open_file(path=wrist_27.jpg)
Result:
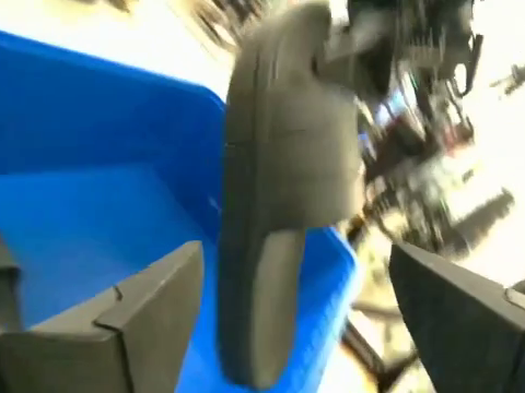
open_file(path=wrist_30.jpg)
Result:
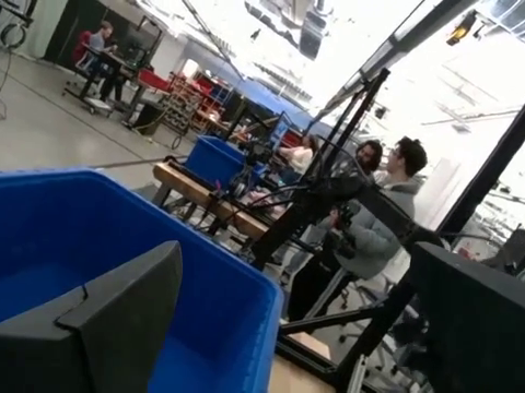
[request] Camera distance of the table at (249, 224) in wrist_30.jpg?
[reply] Close to 2109 millimeters.
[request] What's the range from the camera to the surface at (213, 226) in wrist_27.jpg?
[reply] Depth: 714 millimeters.
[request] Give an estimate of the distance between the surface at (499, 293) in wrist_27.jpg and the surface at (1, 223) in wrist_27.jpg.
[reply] That's roughly 523 millimeters.
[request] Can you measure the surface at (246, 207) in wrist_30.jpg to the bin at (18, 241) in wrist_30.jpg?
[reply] Estimated: 1656 millimeters.
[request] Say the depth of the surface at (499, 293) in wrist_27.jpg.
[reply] Somewhere near 71 millimeters.
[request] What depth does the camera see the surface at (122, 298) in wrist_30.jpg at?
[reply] Somewhere near 71 millimeters.
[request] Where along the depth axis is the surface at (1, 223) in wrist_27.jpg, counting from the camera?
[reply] It's roughly 441 millimeters from the lens.
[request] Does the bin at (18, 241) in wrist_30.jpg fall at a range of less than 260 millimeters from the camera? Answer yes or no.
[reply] No
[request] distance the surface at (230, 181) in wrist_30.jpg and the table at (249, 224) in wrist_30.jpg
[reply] About 323 millimeters.
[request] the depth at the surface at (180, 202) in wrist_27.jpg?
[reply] The surface at (180, 202) in wrist_27.jpg sits about 730 millimeters away.
